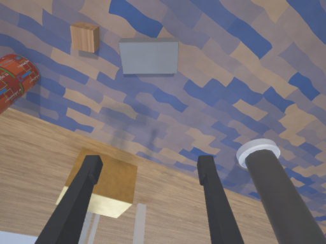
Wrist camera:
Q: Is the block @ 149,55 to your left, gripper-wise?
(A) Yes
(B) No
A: (A)
